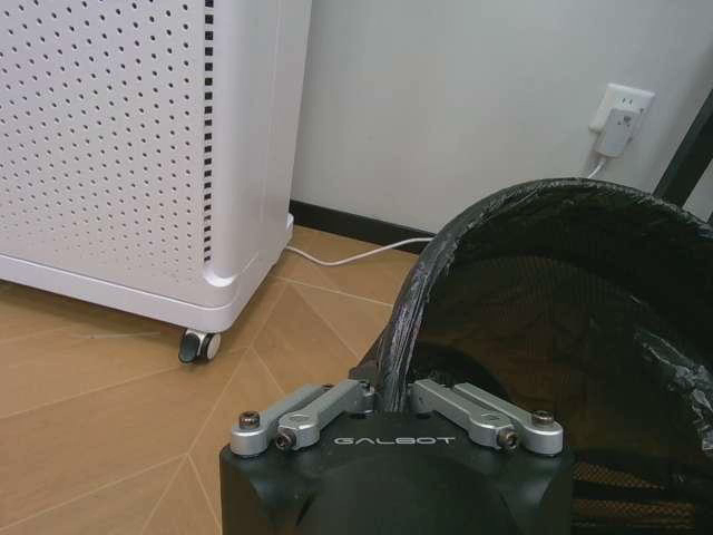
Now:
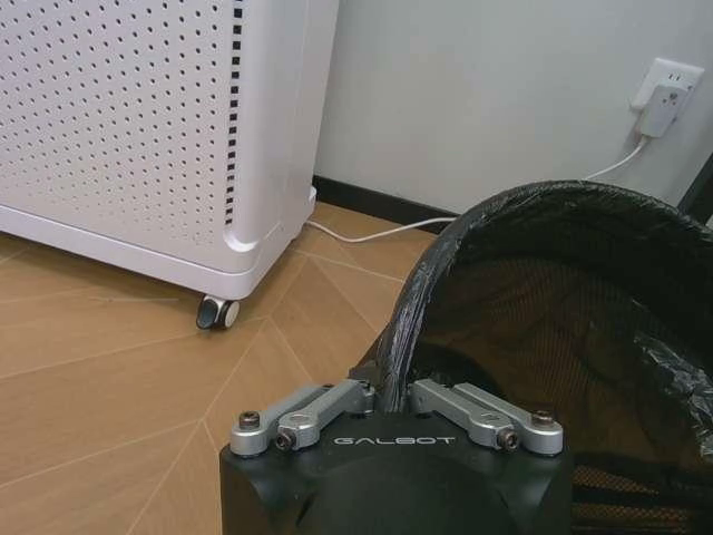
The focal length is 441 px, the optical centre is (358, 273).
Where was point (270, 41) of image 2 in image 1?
[241, 89]
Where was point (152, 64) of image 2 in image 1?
[127, 112]
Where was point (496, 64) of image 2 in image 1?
[461, 91]
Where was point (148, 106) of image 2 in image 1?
[125, 152]
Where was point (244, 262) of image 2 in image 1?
[224, 296]
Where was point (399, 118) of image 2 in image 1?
[372, 144]
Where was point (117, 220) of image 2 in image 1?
[97, 259]
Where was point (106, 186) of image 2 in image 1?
[85, 228]
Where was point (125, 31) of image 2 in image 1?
[100, 83]
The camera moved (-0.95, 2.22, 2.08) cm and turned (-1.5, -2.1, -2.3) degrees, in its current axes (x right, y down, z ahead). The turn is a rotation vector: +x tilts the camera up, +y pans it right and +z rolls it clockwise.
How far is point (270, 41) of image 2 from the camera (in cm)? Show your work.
In image 1: (241, 89)
Lens distortion: small
Without the rotation = (241, 89) rotated by (1.5, 2.1, 2.3) degrees = (265, 73)
Parallax in y = 73 - 41 = 32 px
Pixels from centre = 73 - 273 = -200 px
Depth = (focal length * move down - pixels from centre * move ahead) / parallax = (441 * 2.22 - (-200) * 2.08) / 32 = (979.02 - (-416)) / 32 = 1395.02 / 32 = 43.6 cm
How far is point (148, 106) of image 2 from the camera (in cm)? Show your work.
In image 1: (125, 152)
Lens distortion: small
Without the rotation = (125, 152) rotated by (1.5, 2.1, 2.3) degrees = (149, 133)
Parallax in y = 133 - 106 = 27 px
Pixels from centre = 133 - 273 = -140 px
Depth = (focal length * move down - pixels from centre * move ahead) / parallax = (441 * 2.22 - (-140) * 2.08) / 27 = (979.02 - (-291.2)) / 27 = 1270.22 / 27 = 47.0 cm
